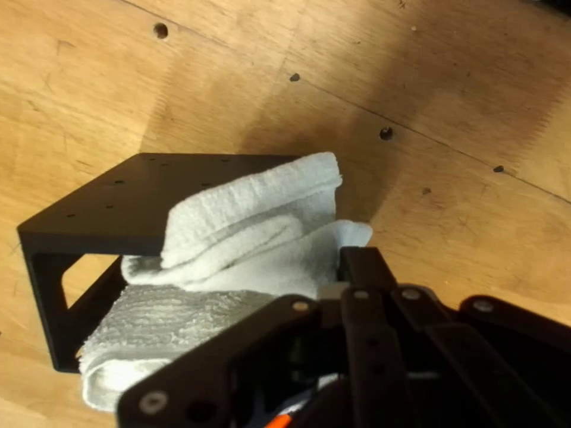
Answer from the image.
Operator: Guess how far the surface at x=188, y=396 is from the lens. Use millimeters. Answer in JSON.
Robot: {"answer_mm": 86}
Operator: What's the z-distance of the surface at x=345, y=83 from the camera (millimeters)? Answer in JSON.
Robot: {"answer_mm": 280}
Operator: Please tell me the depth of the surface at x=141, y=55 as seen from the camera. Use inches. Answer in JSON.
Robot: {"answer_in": 11.2}
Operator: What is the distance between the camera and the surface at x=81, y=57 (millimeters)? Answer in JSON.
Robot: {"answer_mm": 290}
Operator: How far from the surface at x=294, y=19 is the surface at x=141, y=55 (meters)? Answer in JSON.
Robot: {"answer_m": 0.102}
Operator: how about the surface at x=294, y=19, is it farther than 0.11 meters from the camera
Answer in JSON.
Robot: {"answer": true}
